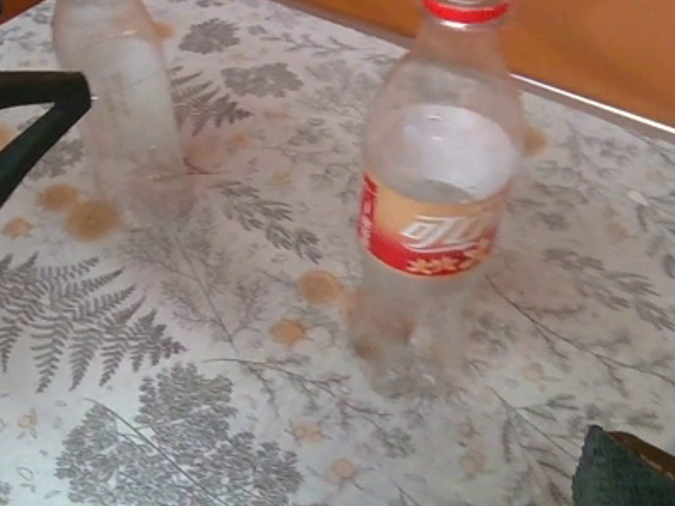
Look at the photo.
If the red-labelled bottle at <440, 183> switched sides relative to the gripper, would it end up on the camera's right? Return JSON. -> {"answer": "no"}
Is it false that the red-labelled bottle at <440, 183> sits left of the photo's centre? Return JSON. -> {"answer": "yes"}
